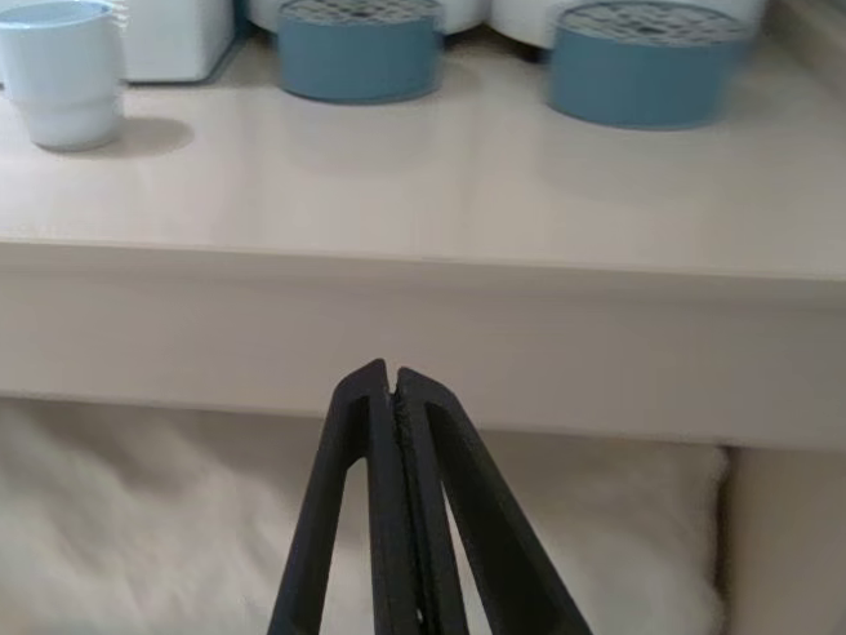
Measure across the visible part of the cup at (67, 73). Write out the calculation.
Real size: about 7.4 cm
Endpoints: (5, 89), (123, 60)
Apparent size = sqrt((123 - 5)^2 + (89 - 60)^2) = 122 px
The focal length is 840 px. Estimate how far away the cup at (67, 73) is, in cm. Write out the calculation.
Depth = focal length * real size / apparent size = 840 * 7.4 / 122 = 51.0 cm
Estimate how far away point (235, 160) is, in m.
0.520
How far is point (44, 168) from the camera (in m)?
0.517
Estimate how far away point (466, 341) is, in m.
0.436
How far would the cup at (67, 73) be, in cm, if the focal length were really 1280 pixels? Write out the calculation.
Depth = focal length * real size / apparent size = 1280 * 7.4 / 122 = 77.6 cm
